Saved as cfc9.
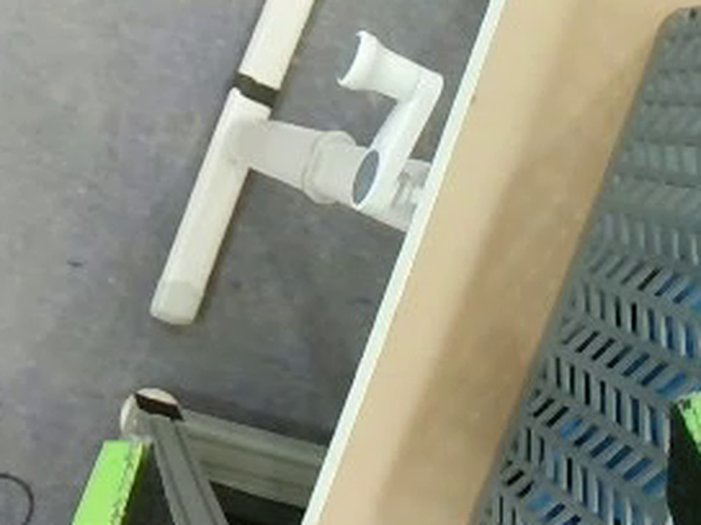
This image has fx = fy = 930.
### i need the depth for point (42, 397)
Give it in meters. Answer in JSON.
{"estimate_m": 1.23}

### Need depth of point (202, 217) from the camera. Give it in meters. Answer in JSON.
{"estimate_m": 1.21}

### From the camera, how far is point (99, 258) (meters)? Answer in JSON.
{"estimate_m": 1.22}

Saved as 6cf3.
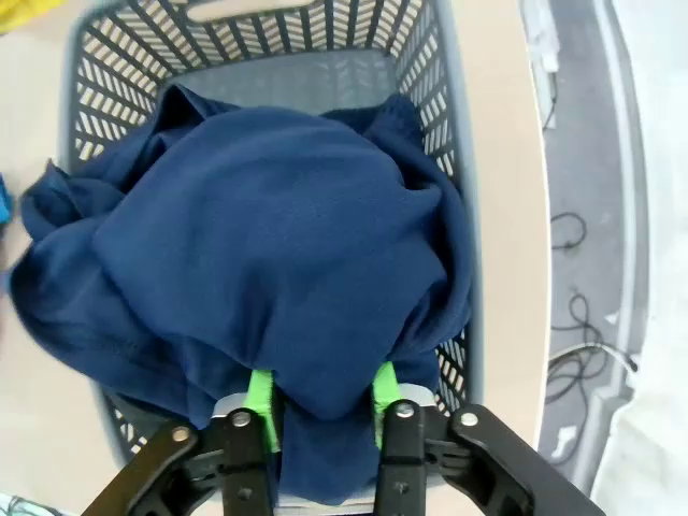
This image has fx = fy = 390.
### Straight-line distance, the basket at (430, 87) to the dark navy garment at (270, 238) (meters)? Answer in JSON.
{"estimate_m": 0.15}

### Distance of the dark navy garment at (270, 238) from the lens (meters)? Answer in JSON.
{"estimate_m": 0.11}

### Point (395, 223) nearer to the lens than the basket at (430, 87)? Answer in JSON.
{"estimate": true}

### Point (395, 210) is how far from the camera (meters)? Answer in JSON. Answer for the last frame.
{"estimate_m": 0.12}

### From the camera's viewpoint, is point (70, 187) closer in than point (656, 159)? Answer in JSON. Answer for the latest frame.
{"estimate": true}

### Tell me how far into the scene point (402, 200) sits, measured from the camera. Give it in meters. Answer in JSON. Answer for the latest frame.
{"estimate_m": 0.13}

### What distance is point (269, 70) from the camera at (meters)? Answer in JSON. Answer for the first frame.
{"estimate_m": 1.21}

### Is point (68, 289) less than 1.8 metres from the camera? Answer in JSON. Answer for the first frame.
{"estimate": true}

